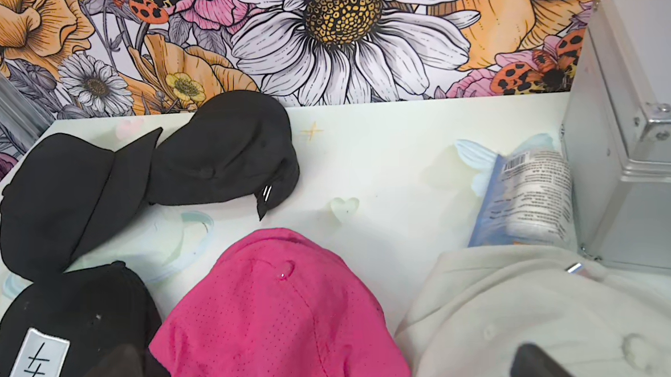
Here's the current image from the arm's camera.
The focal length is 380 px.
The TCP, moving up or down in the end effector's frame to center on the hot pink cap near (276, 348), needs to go 15 centimetres down.
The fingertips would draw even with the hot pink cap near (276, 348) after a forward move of 11 centimetres.
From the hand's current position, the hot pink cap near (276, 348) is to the left.
